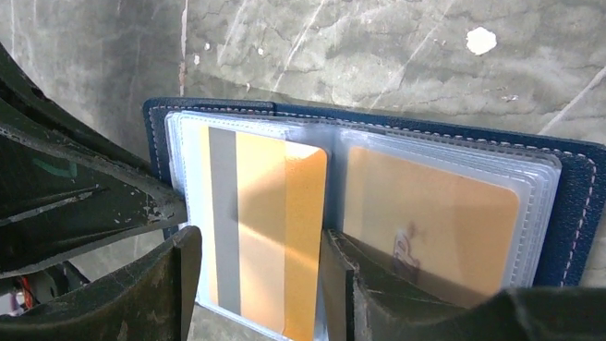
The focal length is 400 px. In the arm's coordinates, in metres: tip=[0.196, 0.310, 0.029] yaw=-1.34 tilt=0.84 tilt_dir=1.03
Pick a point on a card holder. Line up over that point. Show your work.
Card holder: pixel (587, 159)
Spot straight below the gripper: (266, 234)
Error right in the image: about 0.090 m
Error up in the image: about 0.041 m
Image right, in the arm's axes = (cos(yaw), sin(yaw)) = (cos(-1.34), sin(-1.34)) = (0.229, -0.973)
Image up, in the arm's axes = (-sin(yaw), cos(yaw)) = (0.973, 0.229)
Move = error right * image right + error up * image up = 0.090 * (0.229, -0.973) + 0.041 * (0.973, 0.229) = (0.061, -0.078) m
Goal = tip + move = (0.196, 0.310) + (0.061, -0.078) = (0.257, 0.232) m
Length of the move = sqrt(0.061^2 + (-0.078)^2) = 0.099 m
Lined up before moving (within 0.02 m)? 0.099 >= 0.02, so no
